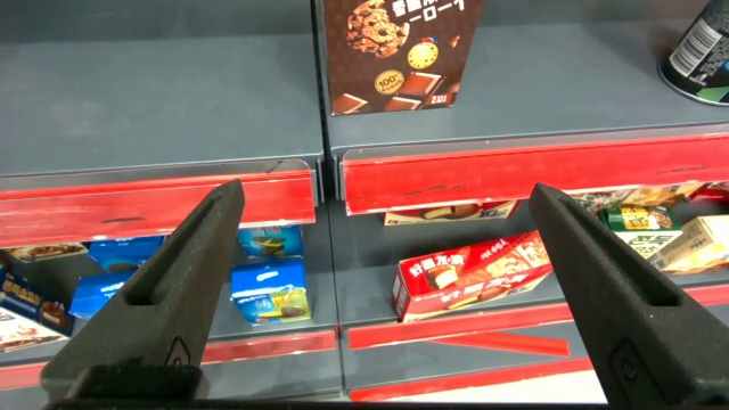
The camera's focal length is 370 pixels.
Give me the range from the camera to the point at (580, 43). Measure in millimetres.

341 mm

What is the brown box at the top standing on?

A grey shelf

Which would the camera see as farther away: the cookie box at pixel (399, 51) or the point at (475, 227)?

the point at (475, 227)

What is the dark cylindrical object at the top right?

It is a can.

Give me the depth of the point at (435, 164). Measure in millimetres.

276 mm

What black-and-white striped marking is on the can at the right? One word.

Barcode

